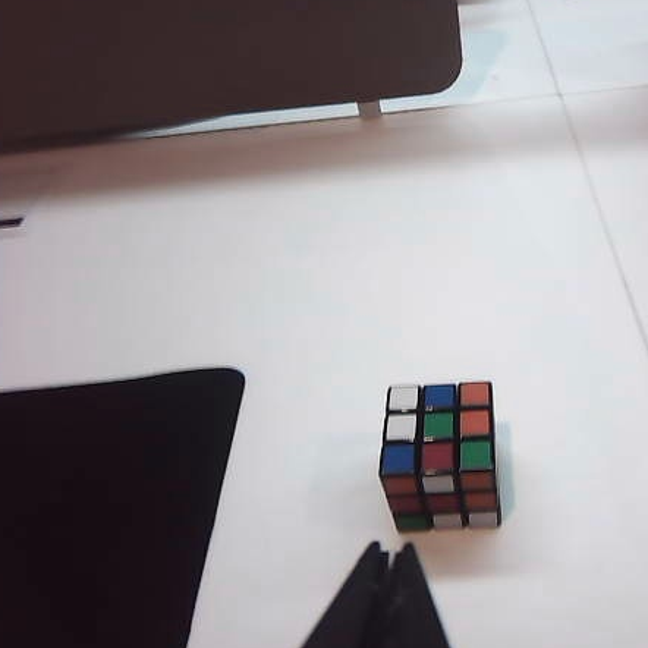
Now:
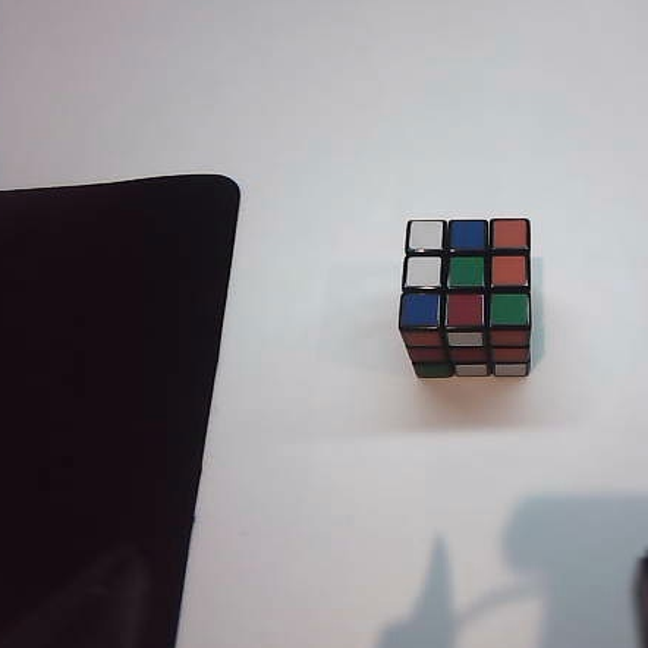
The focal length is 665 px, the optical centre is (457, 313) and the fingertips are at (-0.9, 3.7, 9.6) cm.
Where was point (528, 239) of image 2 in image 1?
[490, 398]
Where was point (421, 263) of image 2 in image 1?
[399, 420]
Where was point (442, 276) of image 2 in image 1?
[417, 430]
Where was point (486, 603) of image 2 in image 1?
out of view
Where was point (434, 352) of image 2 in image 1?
[412, 501]
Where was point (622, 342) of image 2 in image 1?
[585, 492]
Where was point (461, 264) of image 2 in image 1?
[434, 419]
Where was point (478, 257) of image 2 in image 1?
[448, 413]
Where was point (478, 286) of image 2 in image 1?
[449, 437]
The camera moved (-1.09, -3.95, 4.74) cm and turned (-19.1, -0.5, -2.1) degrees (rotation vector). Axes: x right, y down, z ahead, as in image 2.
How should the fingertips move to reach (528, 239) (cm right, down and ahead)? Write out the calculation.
Match in image 1: (490, 398)
Lens distortion: small
With the camera's turn undone = (490, 398) rotated by (19.1, 0.5, 2.1) degrees = (497, 175)
Parallax in y = 175 − 239 = -64 px
Pixels from centre = 175 − 313 = -138 px
Depth = (focal length × move down − pixels from centre × move ahead) ÷ parallax = (665 × (-3.95) − (-138) × 4.74) ÷ (-64) = (-2626.75 − (-654.12)) ÷ (-64) = -1972.63 ÷ (-64) = 30.8 cm
Right of the camera = (x − centre x) × depth ÷ focal length = (528 − 457) × 30.8 ÷ 665 = 3.3 cm
Down from the camera = (y − centre y) × depth ÷ focal length = (239 − 313) × 30.8 ÷ 665 = -3.4 cm
Offset = (right, down, depth) − fingertips = (3.3, -3.4, 30.8) − (-0.9, 3.7, 9.6) = (4.2, -7.1, 21.2) cm
If I closed now, would that point be between the fingertips? no
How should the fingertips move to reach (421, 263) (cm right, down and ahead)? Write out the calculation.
Match in image 1: (399, 420)
Lens distortion: small
With the camera's turn undone = (399, 420) rotated by (19.1, 0.5, 2.1) degrees = (405, 194)
Parallax in y = 194 − 263 = -69 px
Pixels from centre = 194 − 313 = -119 px
Depth = (focal length × move down − pixels from centre × move ahead) ÷ parallax = (665 × (-3.95) − (-119) × 4.74) ÷ (-69) = (-2626.75 − (-564.06)) ÷ (-69) = -2062.69 ÷ (-69) = 29.9 cm
Right of the camera = (x − centre x) × depth ÷ focal length = (421 − 457) × 29.9 ÷ 665 = -1.6 cm
Down from the camera = (y − centre y) × depth ÷ focal length = (263 − 313) × 29.9 ÷ 665 = -2.2 cm
Offset = (right, down, depth) − fingertips = (-1.6, -2.2, 29.9) − (-0.9, 3.7, 9.6) = (-0.7, -5.9, 20.3) cm
If I closed now, would that point be between the fingertips? no
